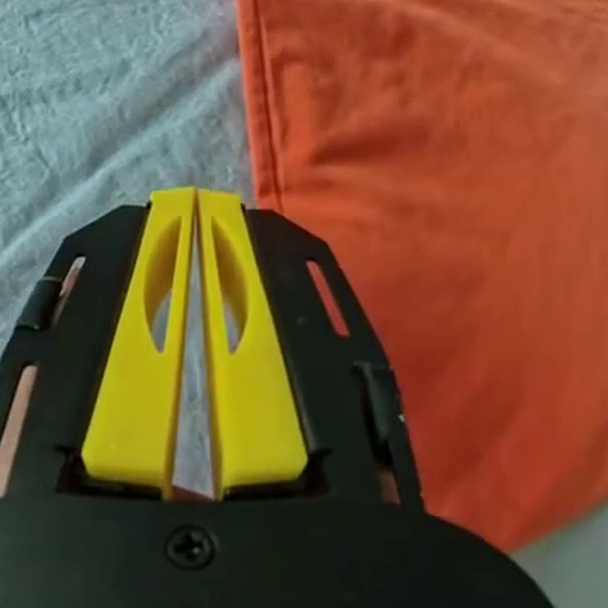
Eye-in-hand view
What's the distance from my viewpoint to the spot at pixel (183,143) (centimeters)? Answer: About 25.4 centimeters.
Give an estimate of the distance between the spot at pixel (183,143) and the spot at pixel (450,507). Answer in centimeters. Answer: About 26.7 centimeters.
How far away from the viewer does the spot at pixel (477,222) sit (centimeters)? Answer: About 27.8 centimeters.
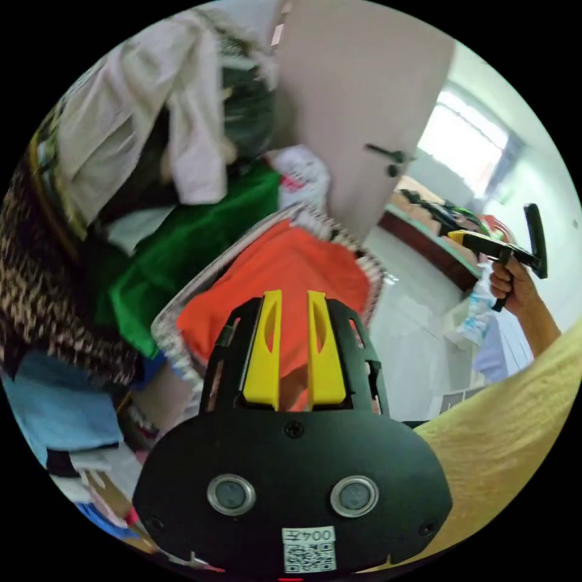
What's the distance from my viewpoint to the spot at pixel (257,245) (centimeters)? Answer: About 57.2 centimeters.
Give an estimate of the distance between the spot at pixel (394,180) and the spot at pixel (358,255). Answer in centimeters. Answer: About 64.8 centimeters.
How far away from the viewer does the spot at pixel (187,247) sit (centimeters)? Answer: About 51.8 centimeters.
